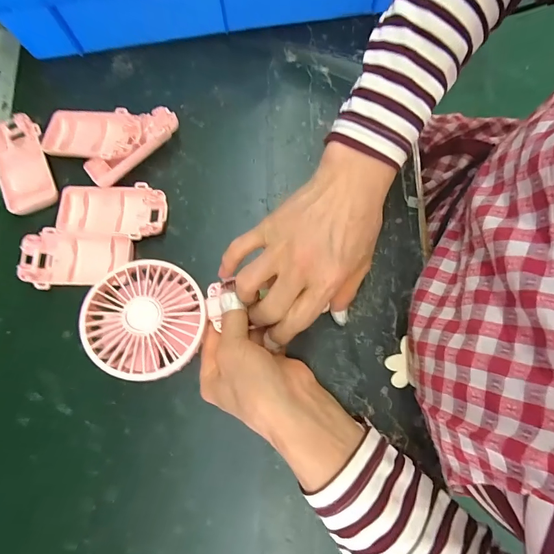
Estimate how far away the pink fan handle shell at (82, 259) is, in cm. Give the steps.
Opposite edges: (19, 259), (132, 259)
Real size ≈ 10.1 cm
Size in pixels = 132 - 19 = 113 px
Focal length ≈ 360 px
Depth = focal length · real size / size in pixels = 360 · 10.1 / 113 = 32.2 cm
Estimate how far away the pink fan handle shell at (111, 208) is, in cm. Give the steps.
Opposite edges: (57, 211), (168, 211)
Real size ≈ 10.1 cm
Size in pixels = 168 - 57 = 111 px
Depth = focal length · real size / size in pixels = 360 · 10.1 / 111 = 32.8 cm
